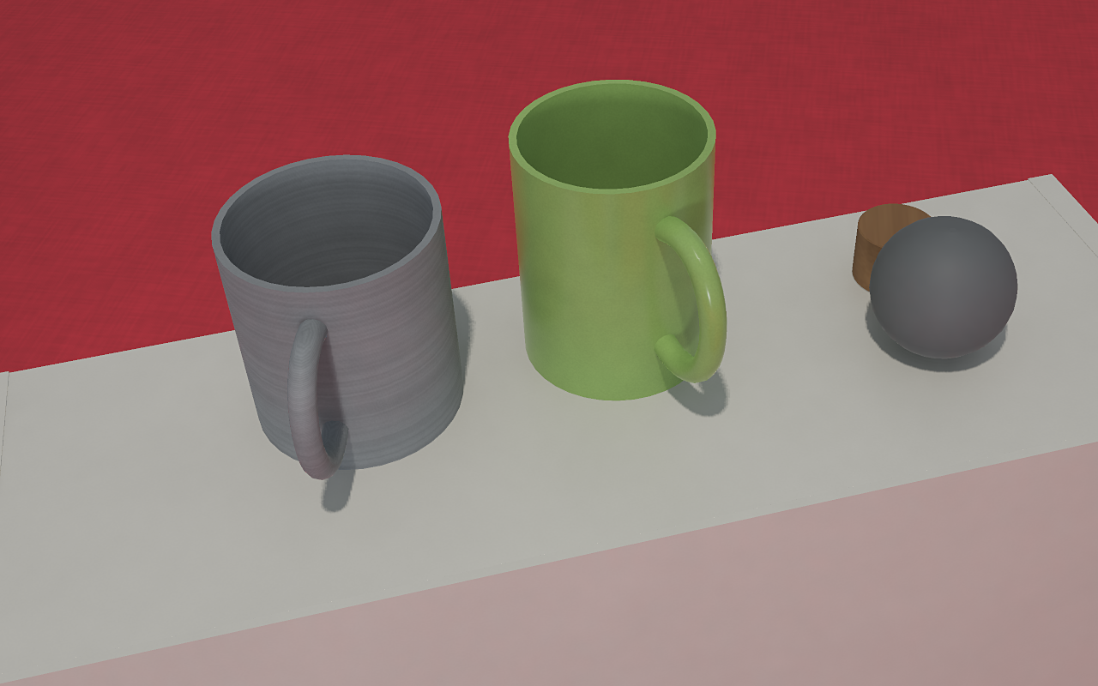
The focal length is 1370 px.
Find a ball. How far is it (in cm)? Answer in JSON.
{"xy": [943, 286], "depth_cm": 51.8}
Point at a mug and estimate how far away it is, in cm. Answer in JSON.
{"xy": [345, 327], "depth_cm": 47.8}
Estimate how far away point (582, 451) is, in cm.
52.7
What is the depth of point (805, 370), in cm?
55.4
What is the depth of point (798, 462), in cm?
51.7
